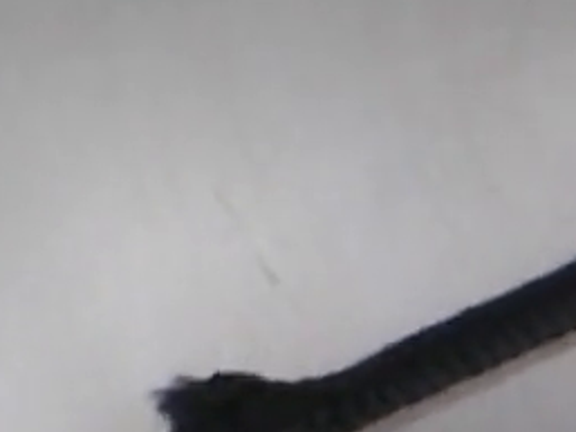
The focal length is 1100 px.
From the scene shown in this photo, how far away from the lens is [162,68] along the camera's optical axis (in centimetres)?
14.5

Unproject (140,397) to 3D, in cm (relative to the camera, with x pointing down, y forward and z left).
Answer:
(2.3, 14.0, 1.9)

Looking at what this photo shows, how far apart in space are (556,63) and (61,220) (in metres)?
0.066

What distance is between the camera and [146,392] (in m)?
0.140

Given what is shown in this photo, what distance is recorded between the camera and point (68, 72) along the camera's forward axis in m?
0.145

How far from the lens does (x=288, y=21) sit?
0.477ft

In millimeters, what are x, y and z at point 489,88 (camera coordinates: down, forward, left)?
(-16, 144, -25)

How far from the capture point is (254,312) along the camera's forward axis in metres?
0.141

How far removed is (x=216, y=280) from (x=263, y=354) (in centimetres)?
1.1

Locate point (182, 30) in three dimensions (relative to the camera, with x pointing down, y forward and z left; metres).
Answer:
(-0.024, 0.146, 0.014)

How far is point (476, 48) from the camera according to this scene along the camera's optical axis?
0.474 ft

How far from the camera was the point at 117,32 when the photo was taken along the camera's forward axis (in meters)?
0.146

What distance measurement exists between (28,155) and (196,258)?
0.086ft

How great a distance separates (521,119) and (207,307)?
0.151 feet

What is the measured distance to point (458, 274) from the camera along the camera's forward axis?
0.141m

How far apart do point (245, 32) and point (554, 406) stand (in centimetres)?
6.1

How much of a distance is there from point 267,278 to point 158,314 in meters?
0.015

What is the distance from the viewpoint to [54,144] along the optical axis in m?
0.144
